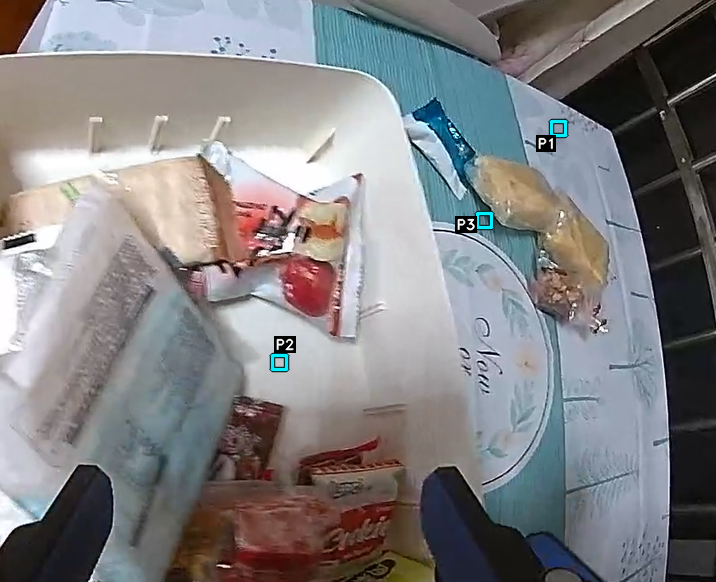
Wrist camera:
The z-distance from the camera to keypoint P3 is forty-six centimetres.
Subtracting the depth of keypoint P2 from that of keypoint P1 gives twenty-six centimetres.
